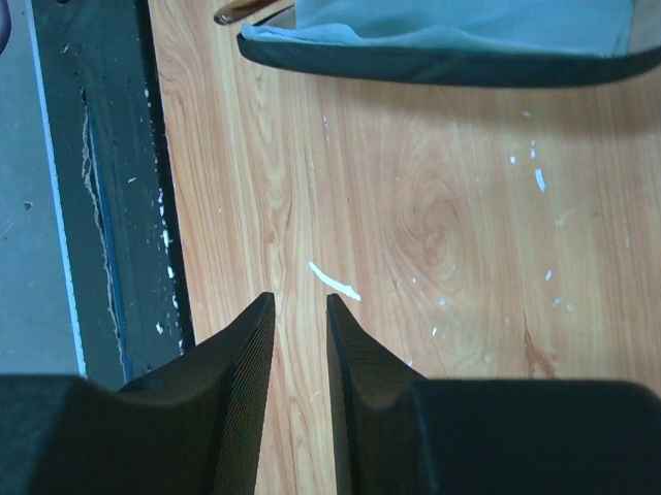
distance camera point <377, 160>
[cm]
About 21 centimetres
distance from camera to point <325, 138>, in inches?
About 9 inches
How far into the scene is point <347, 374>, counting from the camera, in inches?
About 3 inches
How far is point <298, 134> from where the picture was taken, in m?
About 0.23 metres
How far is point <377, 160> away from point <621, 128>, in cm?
About 10 centimetres
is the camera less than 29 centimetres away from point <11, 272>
No
